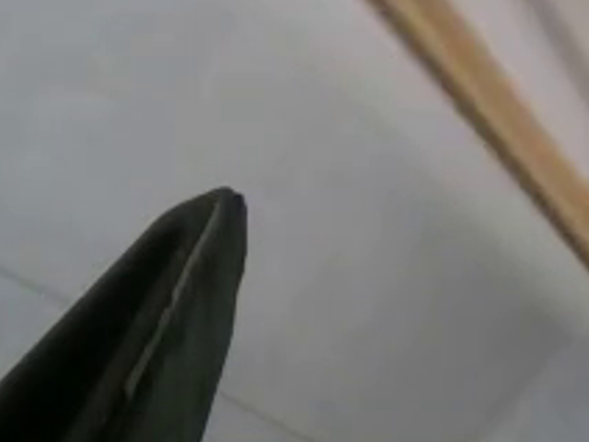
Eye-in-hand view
Say the depth of the point at (509,426). In cm, please. Digits only.
83.7
Tell me how far into the scene the point at (193,129) sits, measured from the camera. In cm, please. Digits only.
55.7
Can you tell how far the point at (23,132) is from the camera? In cm, please. Digits only.
52.2
Give the range difference of the point at (351,368) relative to the point at (312,148). In cm, please. Digits only.
11.7
What distance separates the point at (90,176) from the camera? In cm, please. Digits only.
54.9
Give me the range from the camera to the point at (101,248). In cm, please. Digits only.
57.6
